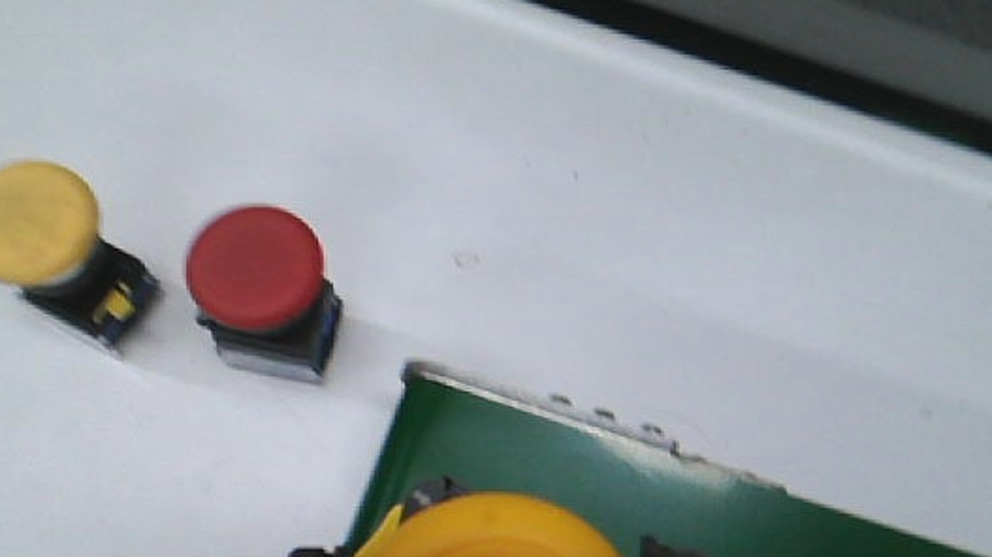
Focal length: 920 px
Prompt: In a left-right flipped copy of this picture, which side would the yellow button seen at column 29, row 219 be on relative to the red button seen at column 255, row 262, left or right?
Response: right

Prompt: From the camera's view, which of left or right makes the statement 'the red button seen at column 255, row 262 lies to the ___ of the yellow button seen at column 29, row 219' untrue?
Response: left

